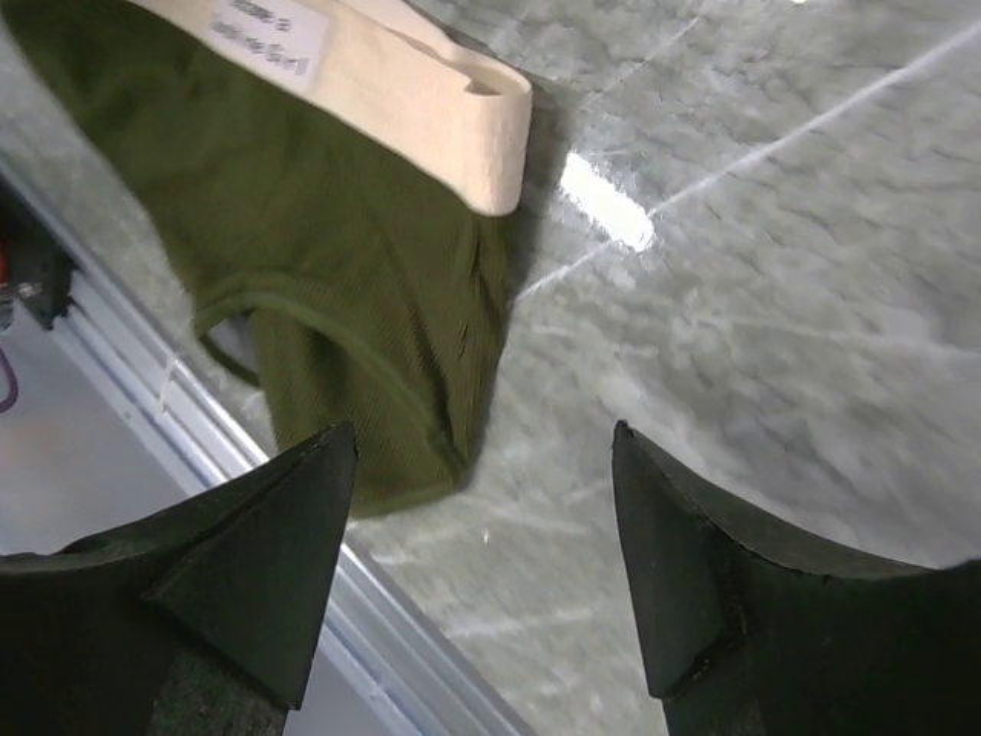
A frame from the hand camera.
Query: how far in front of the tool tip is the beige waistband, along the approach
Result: 14.1 centimeters.
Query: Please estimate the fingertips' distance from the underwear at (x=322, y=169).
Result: 15.1 centimeters.
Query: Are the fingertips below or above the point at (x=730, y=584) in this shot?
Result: Above.
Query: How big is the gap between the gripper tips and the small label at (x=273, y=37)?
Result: 18.8 centimeters.
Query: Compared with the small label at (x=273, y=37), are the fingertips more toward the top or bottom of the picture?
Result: Bottom.
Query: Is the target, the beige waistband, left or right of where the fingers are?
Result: Left.
